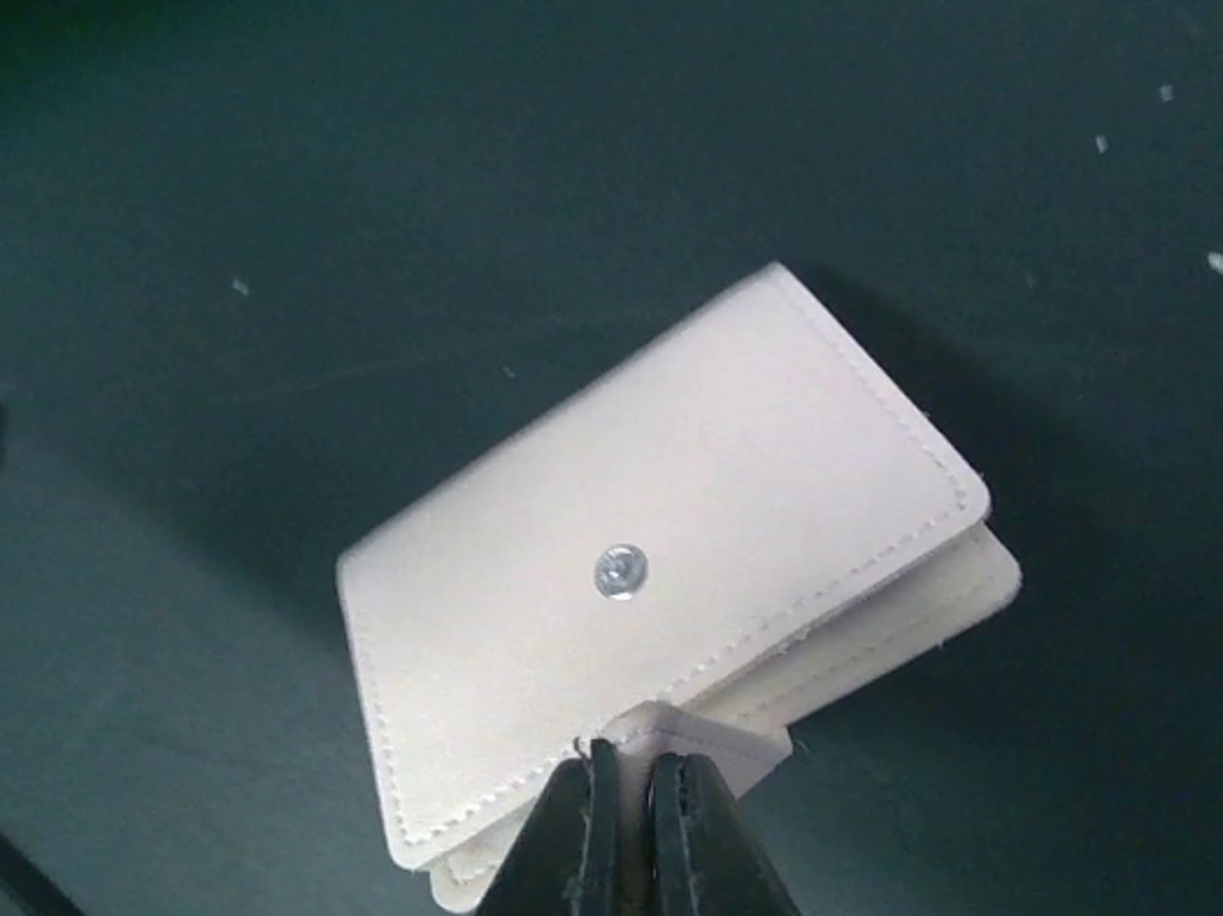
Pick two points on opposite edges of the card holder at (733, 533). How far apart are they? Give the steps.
Physical size ~ 10.2 cm
Opposite edges: (369, 729), (921, 416)
Size in pixels = sqrt((921 - 369)**2 + (729 - 416)**2) = 635 px
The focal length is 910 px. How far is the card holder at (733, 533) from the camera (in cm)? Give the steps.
Distance = focal length * physical size / size in pixels = 910 * 10.2 / 635 = 14.6 cm
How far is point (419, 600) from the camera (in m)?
0.163
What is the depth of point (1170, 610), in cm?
15.3
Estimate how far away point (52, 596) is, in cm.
22.2
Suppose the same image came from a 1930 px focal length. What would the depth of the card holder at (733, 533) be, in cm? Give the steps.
Distance = focal length * physical size / size in pixels = 1930 * 10.2 / 635 = 31.0 cm
